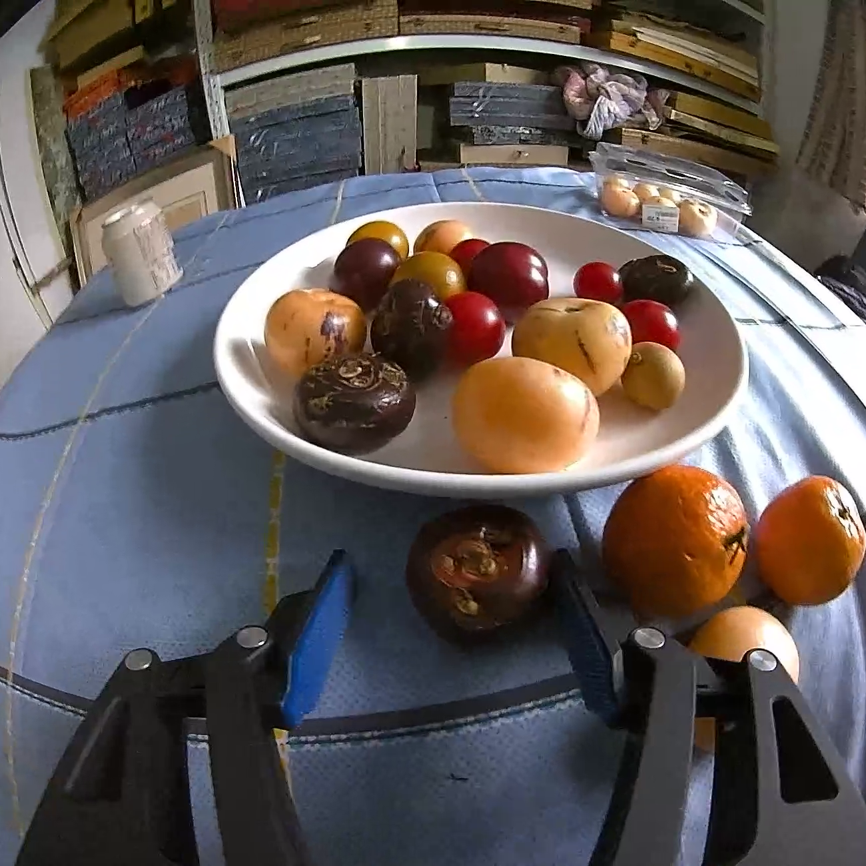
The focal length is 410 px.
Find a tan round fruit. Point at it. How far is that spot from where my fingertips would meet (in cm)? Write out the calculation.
Where the fingertips would meet: pixel (451, 560), depth ~ 13.1 cm
Tan round fruit: pixel (522, 416), depth ~ 10.4 cm
Ahead = object depth - fingertip depth = 10.4 - 13.1 = -2.7 cm
Right of the fingertips ~ 1.8 cm
Down from the fingertips ~ -4.4 cm
Total distance = sqrt(ahead**2 + right**2 + down**2) = sqrt((-2.7)**2 + 1.8**2 + (-4.4)**2) = 5.5 cm
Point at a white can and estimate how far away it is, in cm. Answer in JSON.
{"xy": [137, 242], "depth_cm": 22.8}
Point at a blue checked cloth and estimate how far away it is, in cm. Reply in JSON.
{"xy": [118, 512], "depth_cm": 13.9}
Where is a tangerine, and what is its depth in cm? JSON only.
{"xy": [674, 539], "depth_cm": 9.1}
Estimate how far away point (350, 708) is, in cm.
9.9
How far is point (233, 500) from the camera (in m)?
0.145
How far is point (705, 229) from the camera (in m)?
0.327
